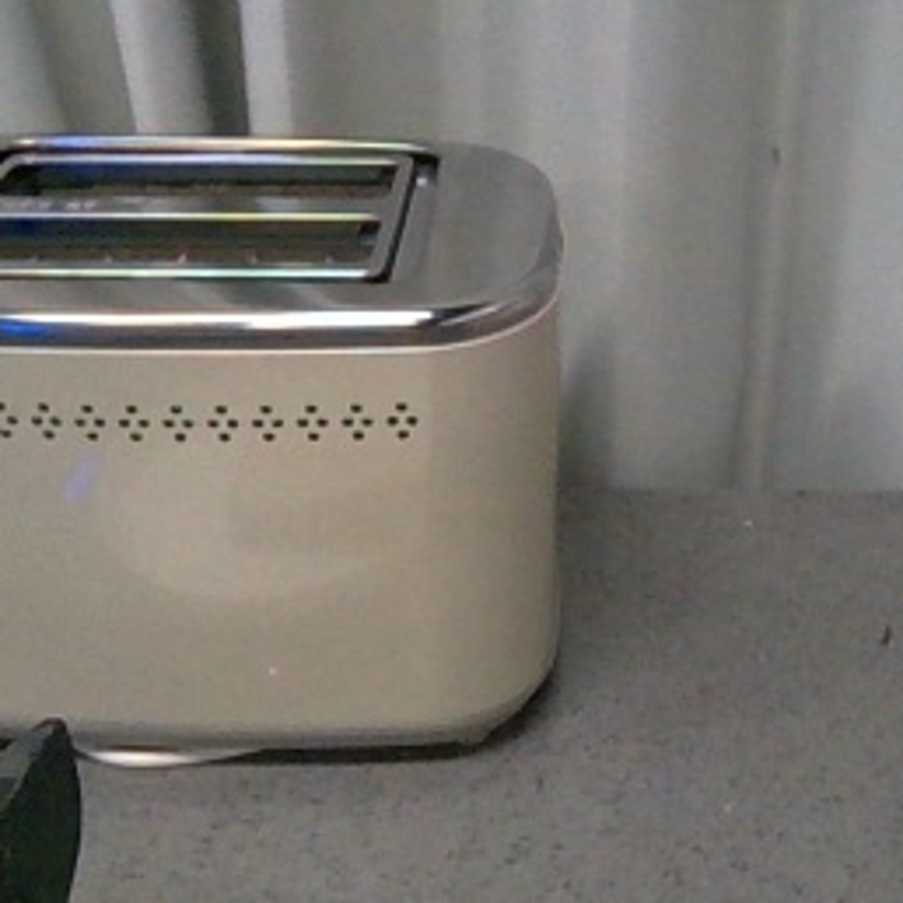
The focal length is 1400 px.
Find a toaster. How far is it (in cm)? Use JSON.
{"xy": [183, 421], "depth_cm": 41.5}
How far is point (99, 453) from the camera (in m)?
0.420
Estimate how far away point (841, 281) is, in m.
0.636
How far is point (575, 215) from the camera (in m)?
0.615
